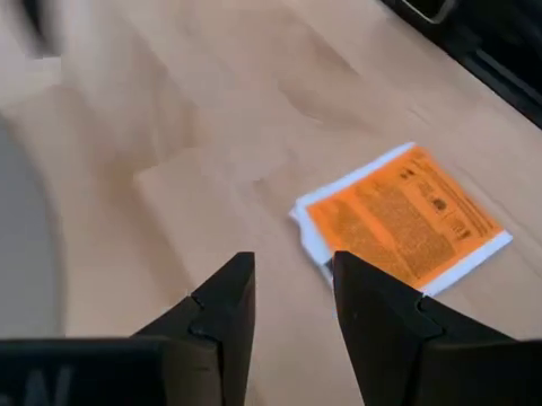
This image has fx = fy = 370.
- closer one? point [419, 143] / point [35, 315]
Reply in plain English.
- Should be point [35, 315].
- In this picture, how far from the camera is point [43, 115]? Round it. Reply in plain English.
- Looks like 0.19 m.
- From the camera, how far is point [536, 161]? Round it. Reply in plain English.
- Estimated at 0.19 m.
